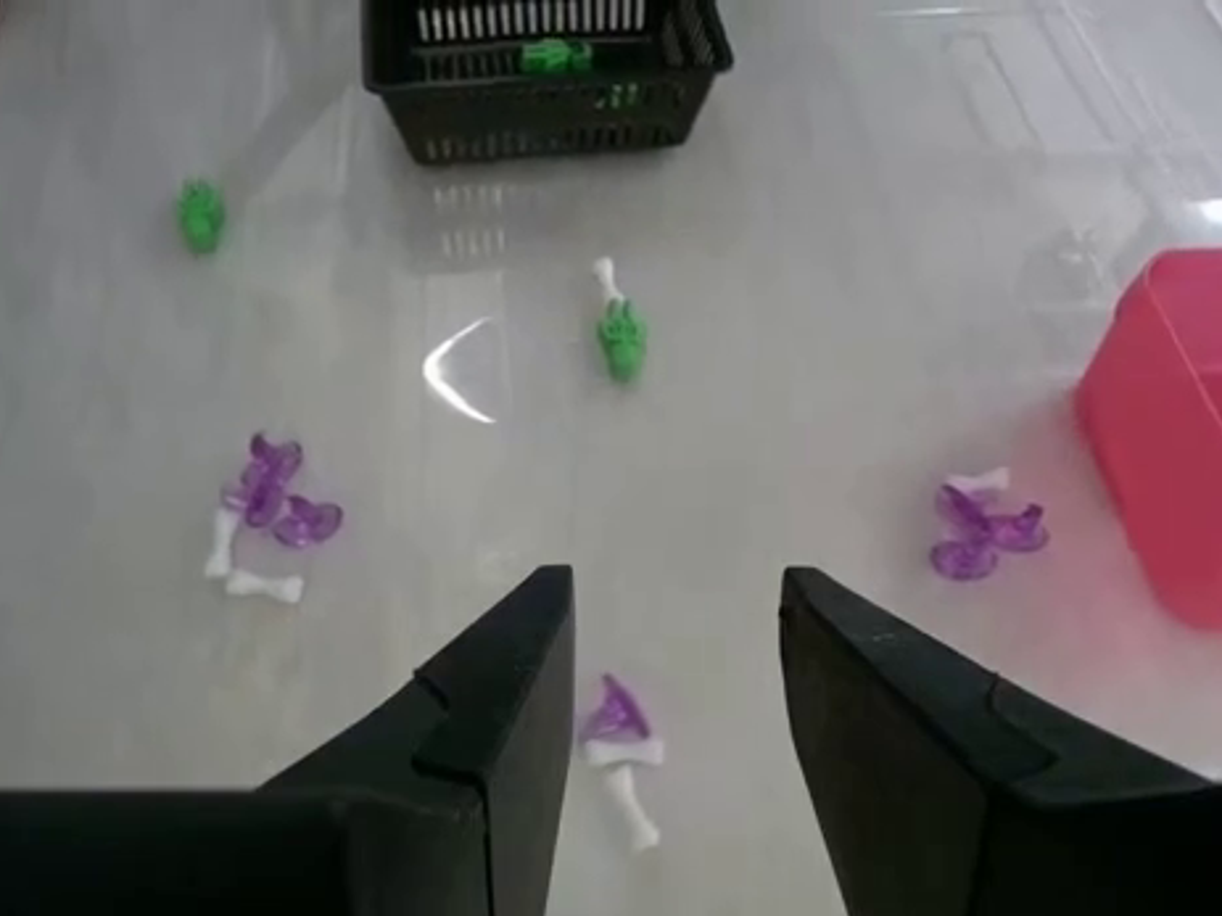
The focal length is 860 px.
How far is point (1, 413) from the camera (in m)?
0.33
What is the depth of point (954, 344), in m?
0.36
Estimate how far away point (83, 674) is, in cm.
27.8
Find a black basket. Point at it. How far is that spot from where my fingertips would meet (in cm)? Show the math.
Where the fingertips would meet: at (700, 616), depth ≈ 10.9 cm
Black basket: at (481, 109), depth ≈ 36.9 cm
Forward = object depth - fingertip depth = 36.9 - 10.9 = 26.0 cm
Right of the fingertips ≈ -6.9 cm
Down from the fingertips ≈ -17.3 cm
Distance = √(forward² + right² + down²) = √(26.0² + (-6.9)² + (-17.3)²) = 32.0 cm
